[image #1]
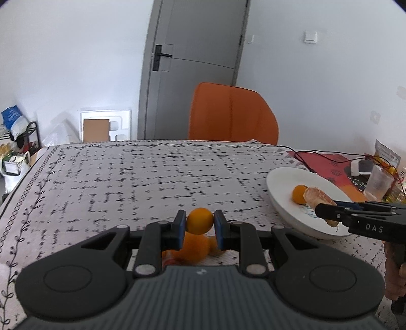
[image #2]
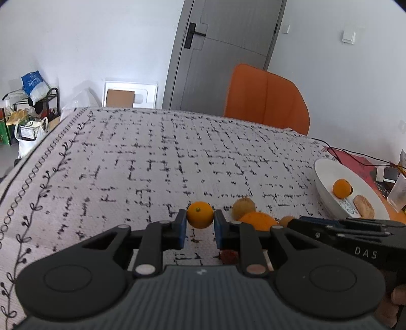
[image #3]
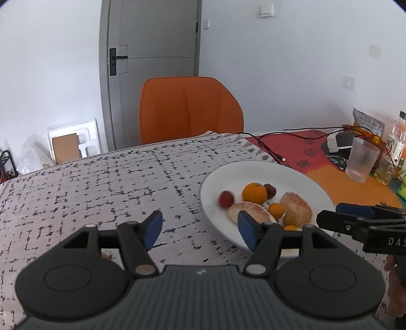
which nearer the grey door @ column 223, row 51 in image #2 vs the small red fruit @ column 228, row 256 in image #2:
small red fruit
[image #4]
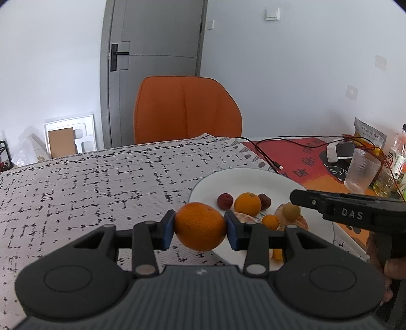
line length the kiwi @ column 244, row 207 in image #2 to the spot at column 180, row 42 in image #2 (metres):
1.527
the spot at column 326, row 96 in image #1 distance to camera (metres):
0.822
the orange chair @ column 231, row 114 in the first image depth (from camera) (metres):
0.825
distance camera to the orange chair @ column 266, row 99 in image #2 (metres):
0.758
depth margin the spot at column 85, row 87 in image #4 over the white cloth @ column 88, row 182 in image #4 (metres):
0.912
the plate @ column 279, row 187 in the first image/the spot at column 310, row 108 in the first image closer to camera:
plate @ column 279, row 187 in the first image
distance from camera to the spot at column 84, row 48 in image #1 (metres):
1.075
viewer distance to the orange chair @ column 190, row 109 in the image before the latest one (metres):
0.768
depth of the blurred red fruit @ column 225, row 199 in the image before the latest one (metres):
0.262
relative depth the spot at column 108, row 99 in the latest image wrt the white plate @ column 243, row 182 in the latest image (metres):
1.027
